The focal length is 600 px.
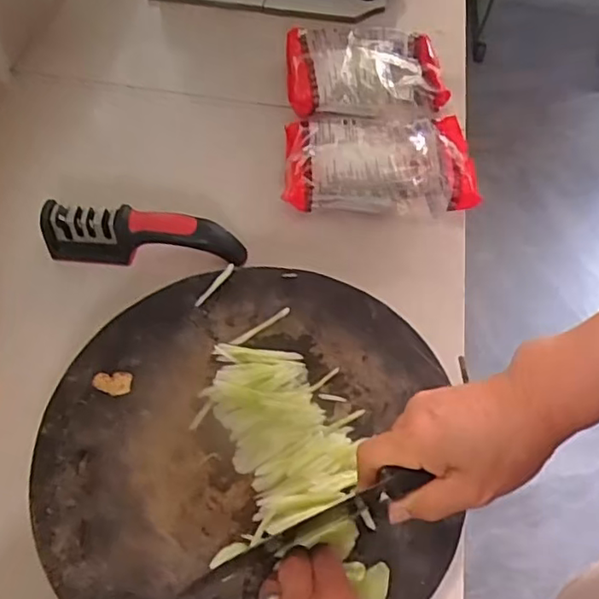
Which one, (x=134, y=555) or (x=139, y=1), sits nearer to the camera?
(x=134, y=555)

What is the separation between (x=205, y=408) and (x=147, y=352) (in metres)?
0.07

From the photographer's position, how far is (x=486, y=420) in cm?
35.8

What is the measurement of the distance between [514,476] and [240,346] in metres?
0.25

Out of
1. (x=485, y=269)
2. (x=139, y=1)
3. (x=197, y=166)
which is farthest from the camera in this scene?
(x=485, y=269)

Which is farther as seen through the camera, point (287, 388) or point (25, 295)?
point (25, 295)

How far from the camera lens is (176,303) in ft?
1.78

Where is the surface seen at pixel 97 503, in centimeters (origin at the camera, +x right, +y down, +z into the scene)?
(-15.1, 15.3, 45.0)

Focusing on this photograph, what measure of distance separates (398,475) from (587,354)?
5.20 inches

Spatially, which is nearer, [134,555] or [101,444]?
[134,555]

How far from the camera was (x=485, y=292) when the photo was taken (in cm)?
140.6

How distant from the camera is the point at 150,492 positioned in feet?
1.50

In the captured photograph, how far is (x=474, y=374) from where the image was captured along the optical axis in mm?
1310

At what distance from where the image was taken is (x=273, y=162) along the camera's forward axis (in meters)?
0.70

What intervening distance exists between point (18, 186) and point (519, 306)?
3.569ft

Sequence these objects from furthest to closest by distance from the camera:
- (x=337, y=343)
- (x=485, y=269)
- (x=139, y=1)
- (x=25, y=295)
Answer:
(x=485, y=269) → (x=139, y=1) → (x=25, y=295) → (x=337, y=343)

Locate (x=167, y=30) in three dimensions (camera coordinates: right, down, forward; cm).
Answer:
(-18.9, -38.6, 86.0)

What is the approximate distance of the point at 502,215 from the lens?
154.2 cm

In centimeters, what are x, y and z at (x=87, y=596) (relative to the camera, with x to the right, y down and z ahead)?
(-14.6, 20.5, 41.4)

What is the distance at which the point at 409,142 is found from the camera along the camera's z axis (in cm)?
65.6

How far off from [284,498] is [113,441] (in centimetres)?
14.5

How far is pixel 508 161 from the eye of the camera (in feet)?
5.36

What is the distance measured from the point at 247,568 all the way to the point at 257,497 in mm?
48
